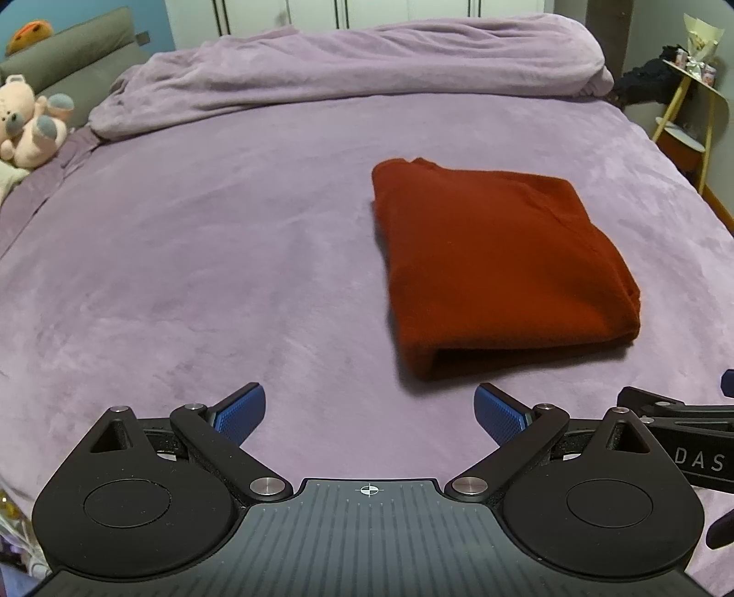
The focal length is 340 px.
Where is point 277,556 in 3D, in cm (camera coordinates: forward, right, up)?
(4.3, -1.5, -4.1)

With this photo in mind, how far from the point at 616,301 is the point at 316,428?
25.7 cm

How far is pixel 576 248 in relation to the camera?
10.15 inches

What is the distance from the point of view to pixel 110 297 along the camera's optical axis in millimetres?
332

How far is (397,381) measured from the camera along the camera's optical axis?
253 millimetres

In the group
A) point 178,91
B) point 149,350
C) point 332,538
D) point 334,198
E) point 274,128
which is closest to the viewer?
point 332,538

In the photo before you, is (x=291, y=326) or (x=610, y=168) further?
(x=610, y=168)

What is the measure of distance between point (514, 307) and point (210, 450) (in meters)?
0.22

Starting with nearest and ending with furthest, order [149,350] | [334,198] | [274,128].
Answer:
[149,350] → [334,198] → [274,128]

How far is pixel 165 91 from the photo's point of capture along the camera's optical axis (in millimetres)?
718

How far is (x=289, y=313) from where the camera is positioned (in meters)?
0.30

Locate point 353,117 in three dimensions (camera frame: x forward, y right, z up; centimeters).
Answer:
(59.2, -2.9, 35.8)

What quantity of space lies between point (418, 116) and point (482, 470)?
0.65 metres

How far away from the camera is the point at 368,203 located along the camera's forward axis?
402 millimetres

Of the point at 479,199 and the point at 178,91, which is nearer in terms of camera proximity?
the point at 479,199

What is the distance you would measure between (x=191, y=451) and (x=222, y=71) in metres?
0.97

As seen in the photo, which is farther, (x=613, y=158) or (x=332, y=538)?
(x=613, y=158)

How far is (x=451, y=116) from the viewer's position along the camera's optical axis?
1.879ft

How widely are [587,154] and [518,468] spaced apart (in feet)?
2.00

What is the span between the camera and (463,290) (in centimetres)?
24.0

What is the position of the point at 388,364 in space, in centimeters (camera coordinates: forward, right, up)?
(26.3, 1.5, -4.7)

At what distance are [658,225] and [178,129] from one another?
1.00 metres

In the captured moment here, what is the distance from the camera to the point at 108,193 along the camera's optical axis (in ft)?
1.70
